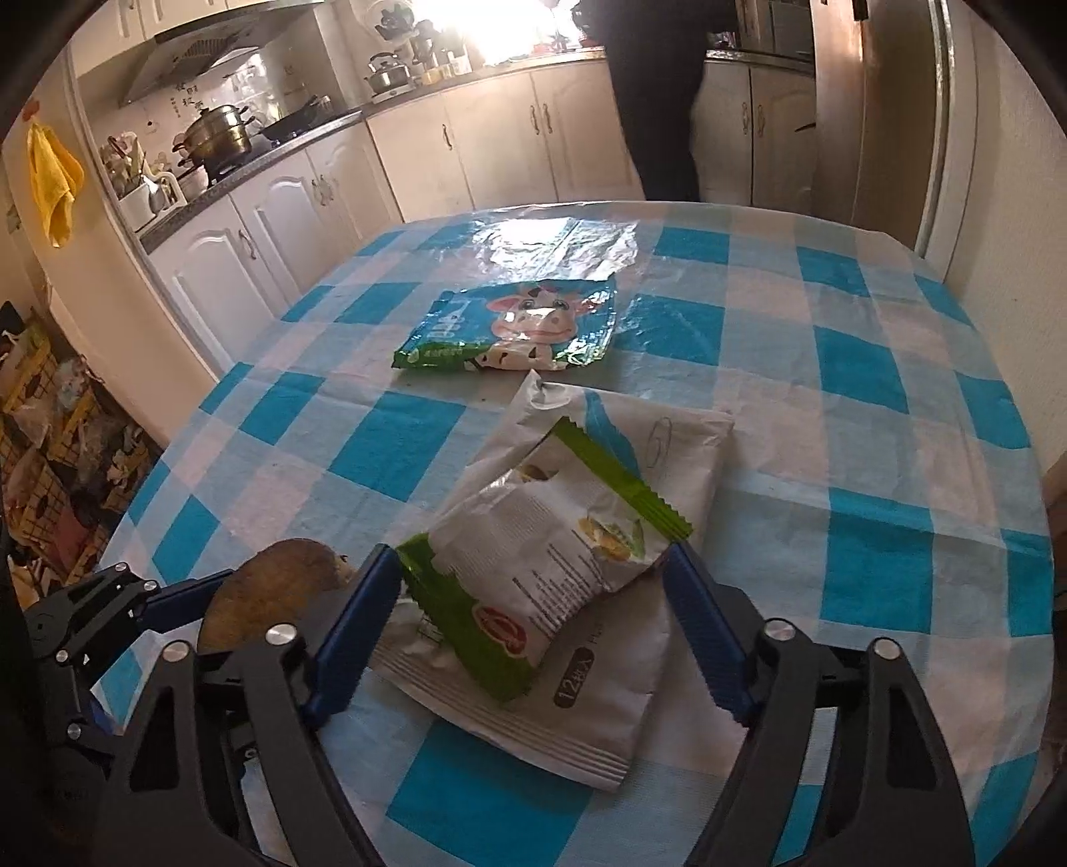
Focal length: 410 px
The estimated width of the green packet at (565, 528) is 46 millimetres.
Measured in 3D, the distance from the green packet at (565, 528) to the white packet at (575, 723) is 58 millimetres.
